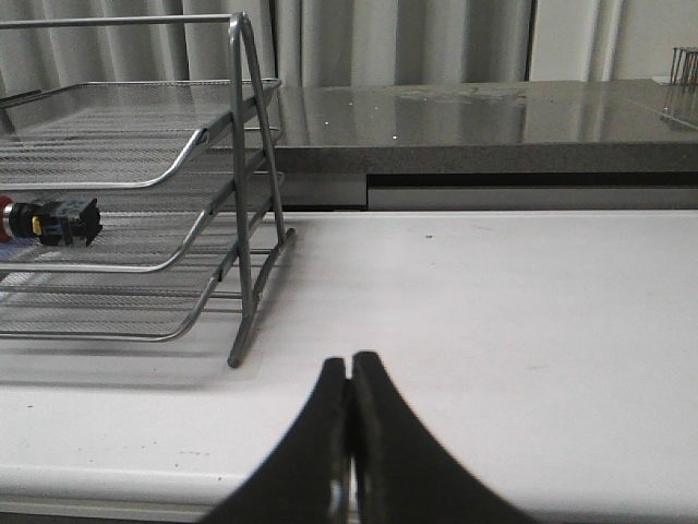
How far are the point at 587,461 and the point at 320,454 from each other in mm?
326

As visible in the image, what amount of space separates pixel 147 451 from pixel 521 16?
1.191 meters

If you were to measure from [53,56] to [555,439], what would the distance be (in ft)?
4.753

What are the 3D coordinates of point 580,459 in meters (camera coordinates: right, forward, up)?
(0.149, 0.344, -0.133)

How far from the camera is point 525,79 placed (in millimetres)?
1277

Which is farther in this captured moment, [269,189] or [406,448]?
[269,189]

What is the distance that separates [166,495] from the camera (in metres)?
0.339

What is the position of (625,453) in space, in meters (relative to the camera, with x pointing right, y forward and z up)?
(0.179, 0.346, -0.130)

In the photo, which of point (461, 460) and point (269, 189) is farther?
point (269, 189)

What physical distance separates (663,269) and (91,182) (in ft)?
1.817

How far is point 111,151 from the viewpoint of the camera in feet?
1.623

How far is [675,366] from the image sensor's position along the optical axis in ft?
1.397

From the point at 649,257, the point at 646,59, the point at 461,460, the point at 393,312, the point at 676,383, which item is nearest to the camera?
the point at 461,460

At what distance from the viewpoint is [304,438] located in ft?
0.263

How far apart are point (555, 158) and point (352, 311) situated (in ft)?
1.203

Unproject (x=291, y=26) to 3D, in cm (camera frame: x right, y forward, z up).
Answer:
(-12.6, 126.4, 52.0)

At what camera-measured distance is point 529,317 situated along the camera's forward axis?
495 mm

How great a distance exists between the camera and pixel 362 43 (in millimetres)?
1310

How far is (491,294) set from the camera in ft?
1.764

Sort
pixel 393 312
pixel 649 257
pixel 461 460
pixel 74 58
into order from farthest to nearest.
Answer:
1. pixel 74 58
2. pixel 649 257
3. pixel 393 312
4. pixel 461 460

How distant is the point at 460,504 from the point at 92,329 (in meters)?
0.500

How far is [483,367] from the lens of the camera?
430mm

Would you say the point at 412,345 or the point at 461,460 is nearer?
the point at 461,460
